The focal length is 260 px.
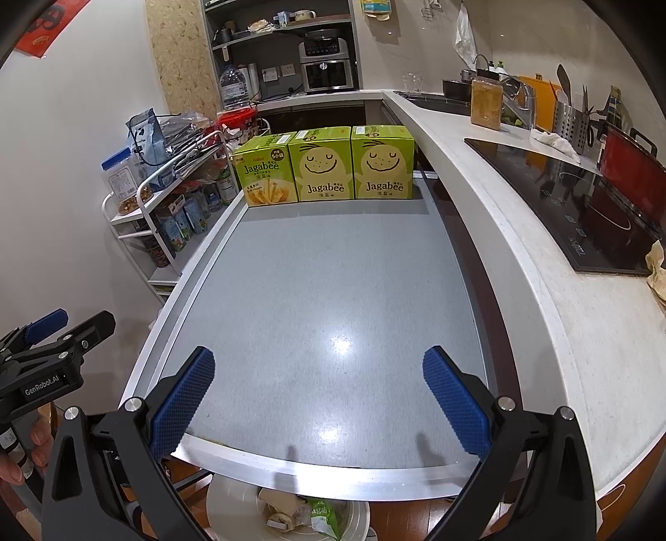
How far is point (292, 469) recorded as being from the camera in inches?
6.52

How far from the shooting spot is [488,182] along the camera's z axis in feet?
0.69

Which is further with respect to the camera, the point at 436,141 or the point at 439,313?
the point at 436,141

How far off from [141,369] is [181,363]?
0.05 meters

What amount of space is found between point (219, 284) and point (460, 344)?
1.004 feet

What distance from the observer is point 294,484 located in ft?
0.50

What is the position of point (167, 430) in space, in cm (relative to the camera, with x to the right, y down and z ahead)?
(-5.0, 5.0, 6.3)

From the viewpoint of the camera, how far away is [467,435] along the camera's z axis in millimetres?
65

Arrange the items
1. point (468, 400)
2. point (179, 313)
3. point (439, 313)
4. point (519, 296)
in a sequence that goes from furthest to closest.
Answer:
point (179, 313), point (439, 313), point (519, 296), point (468, 400)

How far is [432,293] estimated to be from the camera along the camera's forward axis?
274 millimetres

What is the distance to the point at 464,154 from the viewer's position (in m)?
0.27

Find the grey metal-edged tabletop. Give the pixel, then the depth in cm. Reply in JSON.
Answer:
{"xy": [333, 291], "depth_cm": 29.7}

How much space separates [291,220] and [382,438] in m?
0.35

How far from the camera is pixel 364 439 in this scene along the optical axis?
0.588 ft

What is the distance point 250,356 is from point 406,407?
6.29 inches

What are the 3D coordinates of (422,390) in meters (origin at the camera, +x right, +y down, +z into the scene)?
(0.090, 0.097, 0.200)

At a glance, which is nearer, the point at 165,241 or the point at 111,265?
the point at 111,265

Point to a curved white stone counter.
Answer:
[541,266]

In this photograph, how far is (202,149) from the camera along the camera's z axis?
2.502 ft
